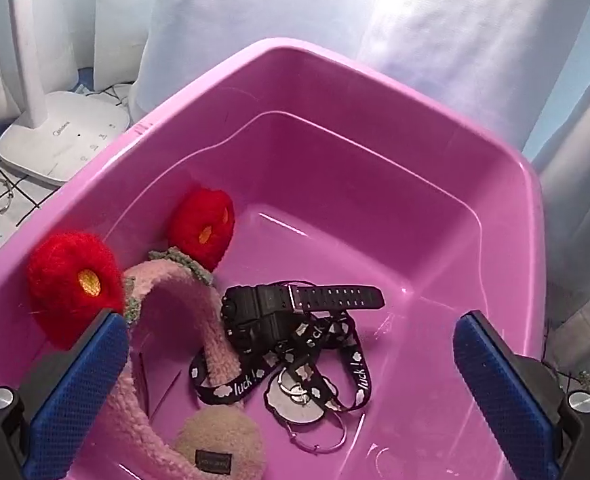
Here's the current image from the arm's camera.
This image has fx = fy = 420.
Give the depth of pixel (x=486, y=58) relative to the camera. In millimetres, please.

261 mm

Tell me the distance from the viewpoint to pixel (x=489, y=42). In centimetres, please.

25.1 cm

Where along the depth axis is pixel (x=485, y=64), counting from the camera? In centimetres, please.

26.5 cm

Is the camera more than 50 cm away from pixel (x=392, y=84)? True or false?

False

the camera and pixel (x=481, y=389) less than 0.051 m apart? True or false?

False

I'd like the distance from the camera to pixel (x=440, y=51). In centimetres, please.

28.3 cm

